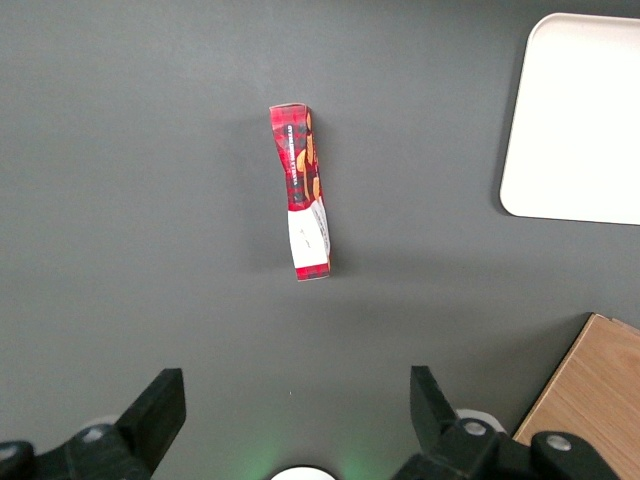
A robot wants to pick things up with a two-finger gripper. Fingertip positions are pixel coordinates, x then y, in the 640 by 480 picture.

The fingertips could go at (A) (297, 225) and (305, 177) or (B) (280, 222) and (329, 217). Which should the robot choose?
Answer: B

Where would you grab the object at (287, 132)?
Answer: [[280, 196], [318, 191]]

